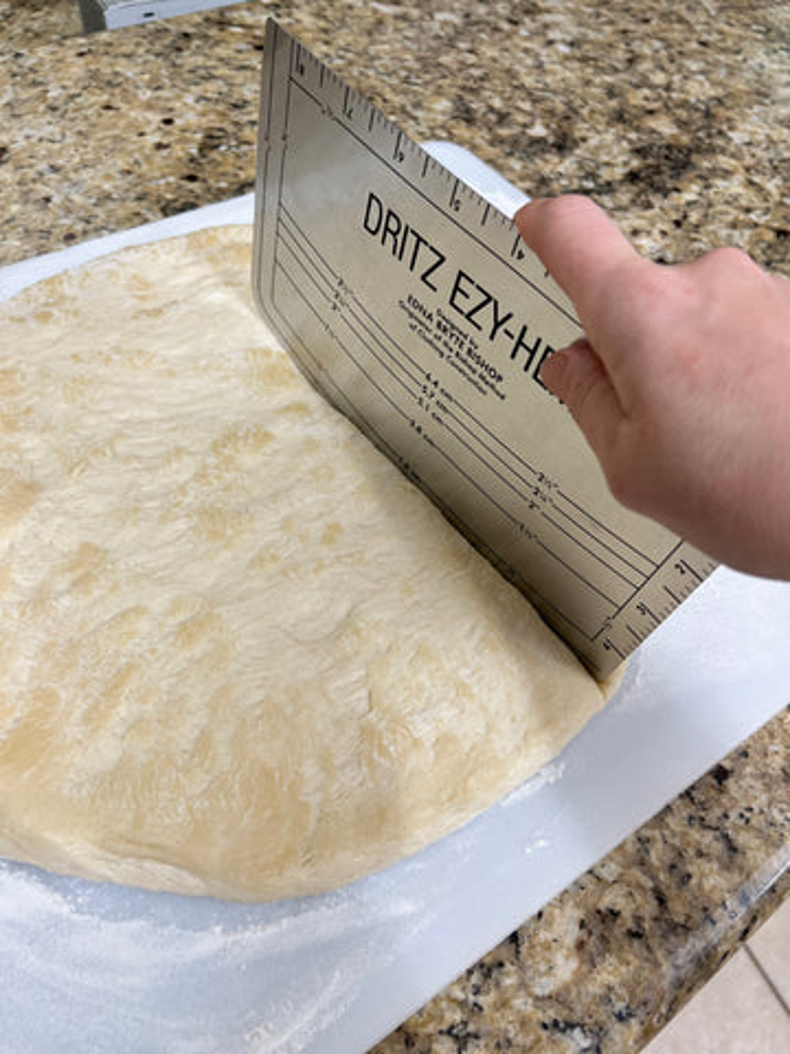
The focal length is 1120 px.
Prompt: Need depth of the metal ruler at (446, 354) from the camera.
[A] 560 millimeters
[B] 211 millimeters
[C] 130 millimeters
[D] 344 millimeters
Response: D

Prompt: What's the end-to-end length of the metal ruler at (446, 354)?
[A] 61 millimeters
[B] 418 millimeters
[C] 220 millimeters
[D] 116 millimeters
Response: C

